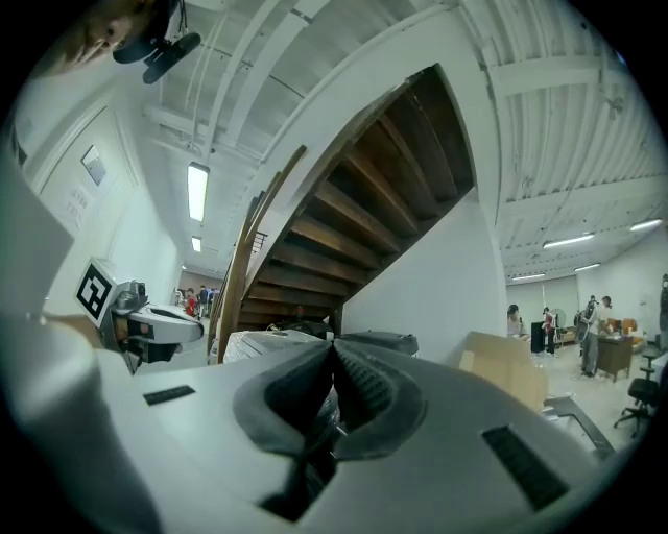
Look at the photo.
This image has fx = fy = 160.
- What is the depth value of the point at (312, 222)?
- 1.1 m
- I want to know how far the point at (450, 358) is from the camera.
- 1.1 m
- Hey, which is nearer the camera, the point at (198, 205) or the point at (363, 229)?
- the point at (363, 229)
- I need to know which of the point at (289, 322) and the point at (384, 174) is farther from the camera.
- the point at (289, 322)
- If I'm looking through this camera, how far away is the point at (407, 275)?
- 1.5 m
- Give the 3D distance separating the point at (407, 275) and the point at (198, 205).
- 2.5 m
